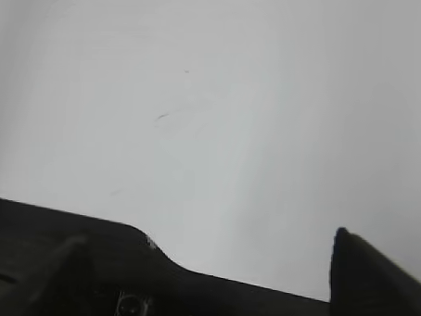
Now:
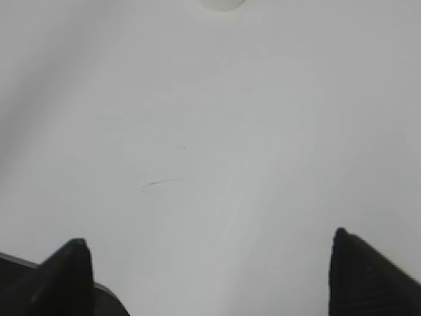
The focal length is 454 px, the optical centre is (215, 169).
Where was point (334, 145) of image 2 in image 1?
[356, 53]
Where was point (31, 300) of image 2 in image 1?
on the gripper
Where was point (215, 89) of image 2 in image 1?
out of view
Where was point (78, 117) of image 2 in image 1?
[80, 50]
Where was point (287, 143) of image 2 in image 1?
[304, 56]
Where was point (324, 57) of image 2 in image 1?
out of view
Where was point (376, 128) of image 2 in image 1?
[402, 26]
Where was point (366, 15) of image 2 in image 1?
out of view
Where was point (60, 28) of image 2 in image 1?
out of view
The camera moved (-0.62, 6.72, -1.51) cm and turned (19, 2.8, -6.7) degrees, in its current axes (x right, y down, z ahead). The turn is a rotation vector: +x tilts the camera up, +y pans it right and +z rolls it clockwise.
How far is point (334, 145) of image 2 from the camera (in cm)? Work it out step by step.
In image 1: (356, 53)
Lens distortion: small
With the camera's turn undone = (356, 53) rotated by (-19, -2.8, 6.7) degrees = (332, 222)
Shift in y = 222 − 145 = 77 px
Pixels from centre = 222 − 169 = 53 px
Depth = (focal length × move down − pixels from centre × move ahead) / shift = (454 × 6.72 − 53 × (-1.51)) / 77 = (3050.88 − (-80.03)) / 77 = 3130.91 / 77 = 40.7 cm
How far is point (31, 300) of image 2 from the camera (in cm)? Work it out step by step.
In image 1: it moves with the camera, so can't triangulate
Depth by eye ≈ 8.4 cm
